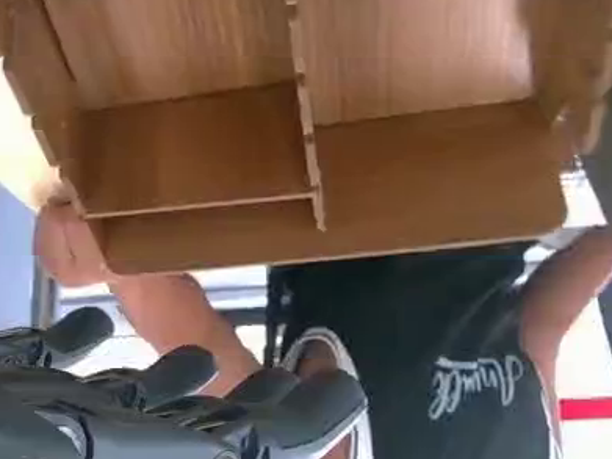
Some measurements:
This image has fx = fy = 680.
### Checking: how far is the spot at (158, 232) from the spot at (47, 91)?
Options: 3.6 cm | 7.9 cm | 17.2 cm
7.9 cm

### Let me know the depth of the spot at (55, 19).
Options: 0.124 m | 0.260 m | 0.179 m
0.260 m

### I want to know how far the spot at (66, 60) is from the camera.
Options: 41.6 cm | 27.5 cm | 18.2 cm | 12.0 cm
27.5 cm

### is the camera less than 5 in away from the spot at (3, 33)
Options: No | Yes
No

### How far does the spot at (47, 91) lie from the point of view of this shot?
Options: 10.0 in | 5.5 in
10.0 in

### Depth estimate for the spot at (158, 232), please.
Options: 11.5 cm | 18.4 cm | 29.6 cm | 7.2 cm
29.6 cm

